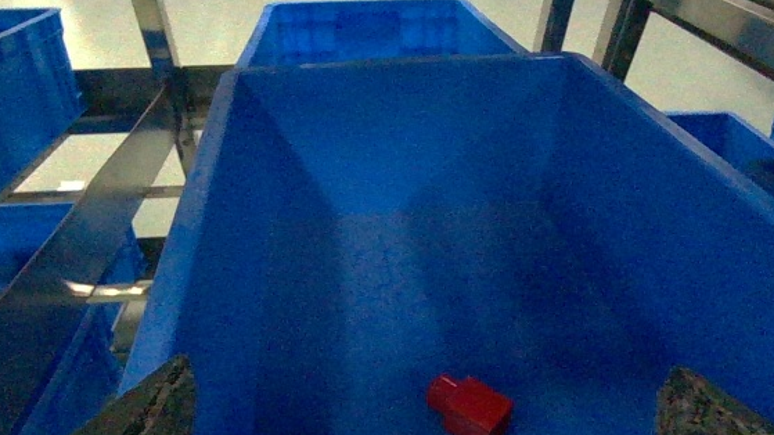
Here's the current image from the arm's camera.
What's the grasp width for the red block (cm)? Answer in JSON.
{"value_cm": 6.0}

